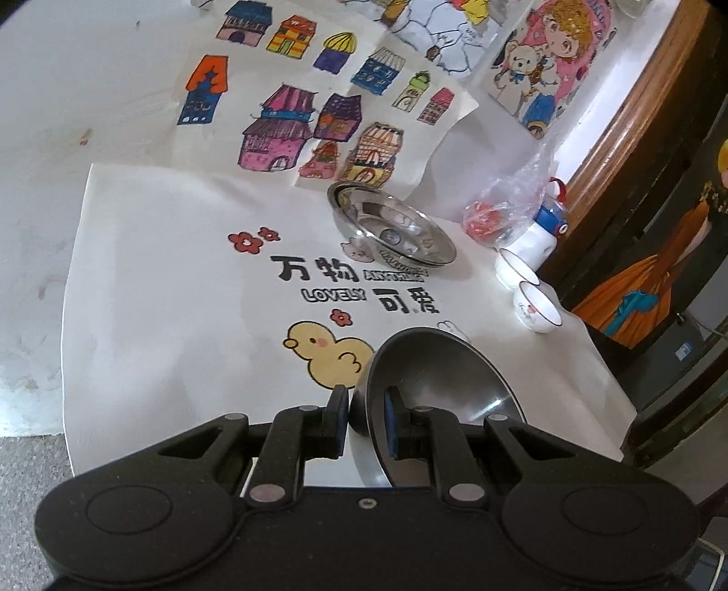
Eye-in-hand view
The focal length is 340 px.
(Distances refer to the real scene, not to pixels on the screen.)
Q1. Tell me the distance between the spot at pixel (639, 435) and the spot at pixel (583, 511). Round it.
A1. 103 inches.

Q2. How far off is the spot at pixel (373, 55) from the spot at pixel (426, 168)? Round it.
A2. 9 inches.

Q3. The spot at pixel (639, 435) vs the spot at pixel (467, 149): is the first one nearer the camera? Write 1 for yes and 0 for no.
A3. 0

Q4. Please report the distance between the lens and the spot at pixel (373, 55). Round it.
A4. 12 inches.

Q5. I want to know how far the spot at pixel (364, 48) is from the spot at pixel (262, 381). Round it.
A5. 14 inches.

